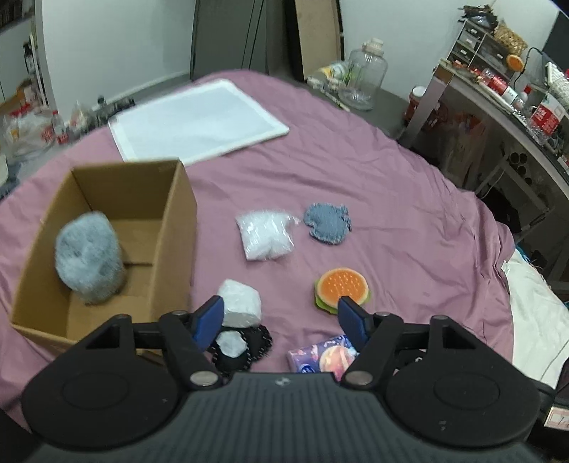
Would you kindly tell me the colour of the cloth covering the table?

The cloth is a dusty pink-mauve colour.

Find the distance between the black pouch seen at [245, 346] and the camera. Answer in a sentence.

The depth is 0.240 m.

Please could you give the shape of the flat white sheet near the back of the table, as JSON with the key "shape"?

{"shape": "rectangular"}

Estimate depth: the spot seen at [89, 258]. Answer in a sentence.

It's roughly 0.213 m from the lens.

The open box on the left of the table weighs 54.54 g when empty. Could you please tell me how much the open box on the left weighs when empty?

The open box weighs 54.54 g when empty.

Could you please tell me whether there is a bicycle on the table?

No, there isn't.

